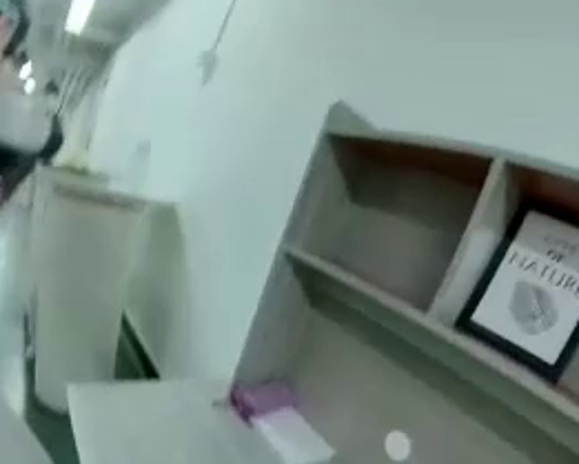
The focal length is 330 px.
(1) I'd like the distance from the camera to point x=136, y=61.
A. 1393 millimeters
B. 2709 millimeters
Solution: B. 2709 millimeters
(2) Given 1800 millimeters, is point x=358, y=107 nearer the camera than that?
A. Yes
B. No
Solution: A. Yes
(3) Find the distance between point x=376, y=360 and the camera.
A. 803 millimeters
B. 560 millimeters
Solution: B. 560 millimeters
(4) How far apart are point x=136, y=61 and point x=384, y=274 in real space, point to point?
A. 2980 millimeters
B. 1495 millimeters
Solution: A. 2980 millimeters
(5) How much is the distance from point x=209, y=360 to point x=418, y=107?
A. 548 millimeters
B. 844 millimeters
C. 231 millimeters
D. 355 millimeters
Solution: B. 844 millimeters
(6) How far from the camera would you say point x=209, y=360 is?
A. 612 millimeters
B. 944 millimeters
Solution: B. 944 millimeters
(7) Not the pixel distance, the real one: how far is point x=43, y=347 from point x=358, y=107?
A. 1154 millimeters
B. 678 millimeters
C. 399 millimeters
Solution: A. 1154 millimeters
